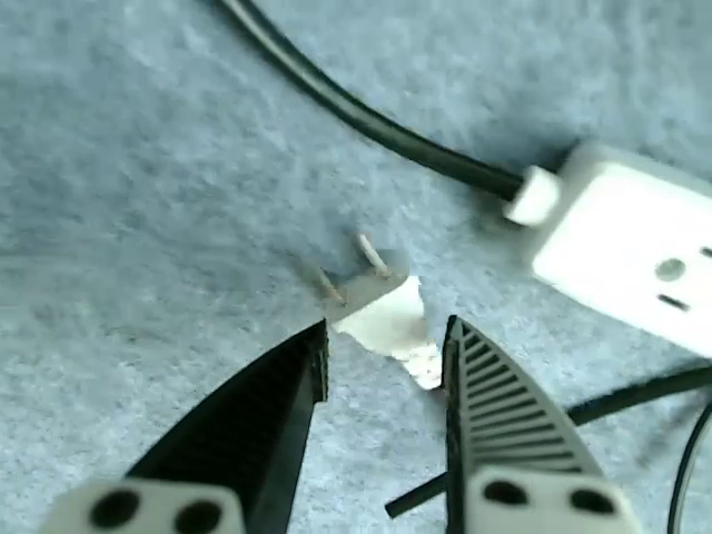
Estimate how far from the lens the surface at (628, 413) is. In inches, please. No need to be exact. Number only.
6

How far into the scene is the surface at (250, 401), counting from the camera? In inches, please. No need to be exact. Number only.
4

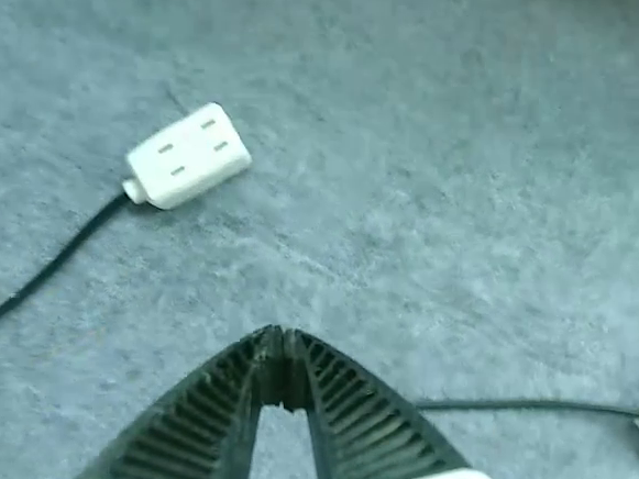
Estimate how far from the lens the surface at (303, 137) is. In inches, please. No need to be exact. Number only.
10

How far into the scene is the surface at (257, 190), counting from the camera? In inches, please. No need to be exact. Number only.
9

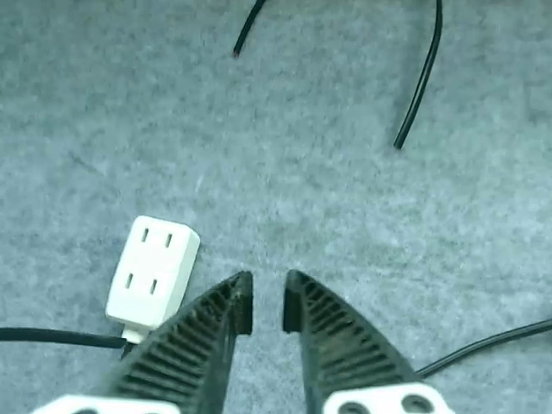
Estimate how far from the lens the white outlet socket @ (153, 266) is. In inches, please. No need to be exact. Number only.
7

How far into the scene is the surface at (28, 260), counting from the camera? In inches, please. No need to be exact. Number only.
8

